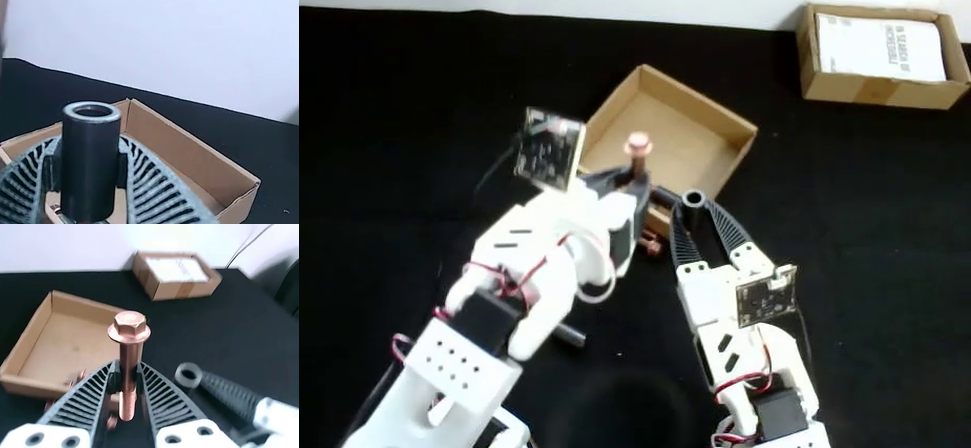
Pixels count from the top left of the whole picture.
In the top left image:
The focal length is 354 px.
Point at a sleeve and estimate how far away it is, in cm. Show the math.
Position in the image: (89, 164)
Endpoints: (87, 222), (92, 101)
Span in the image = sqrt((92 - 87)^2 + (222 - 101)^2) = 121 px
Real span: about 4.2 cm
Depth = focal length * real span / span in the image = 354 * 4.2 / 121 = 12.3 cm
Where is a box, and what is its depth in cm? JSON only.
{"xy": [196, 164], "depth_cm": 33.5}
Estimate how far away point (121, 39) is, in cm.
48.7
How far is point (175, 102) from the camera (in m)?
0.49
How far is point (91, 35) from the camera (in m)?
0.50
